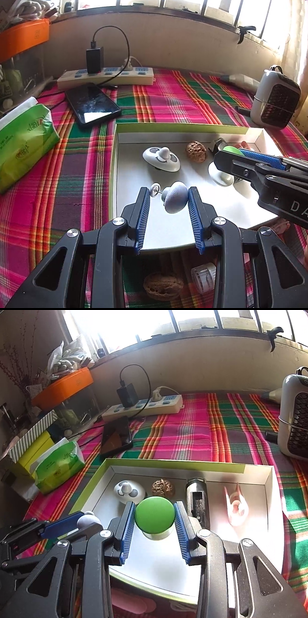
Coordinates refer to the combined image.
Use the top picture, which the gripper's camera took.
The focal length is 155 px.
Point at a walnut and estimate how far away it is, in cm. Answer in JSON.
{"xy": [195, 152], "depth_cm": 19.0}
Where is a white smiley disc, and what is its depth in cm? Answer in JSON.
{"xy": [160, 158], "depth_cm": 17.2}
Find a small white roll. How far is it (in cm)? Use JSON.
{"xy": [203, 275], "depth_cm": 9.3}
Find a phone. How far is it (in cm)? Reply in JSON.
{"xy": [92, 104], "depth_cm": 25.2}
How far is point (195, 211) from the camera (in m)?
0.089
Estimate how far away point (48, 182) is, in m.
0.148
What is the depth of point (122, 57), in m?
0.423
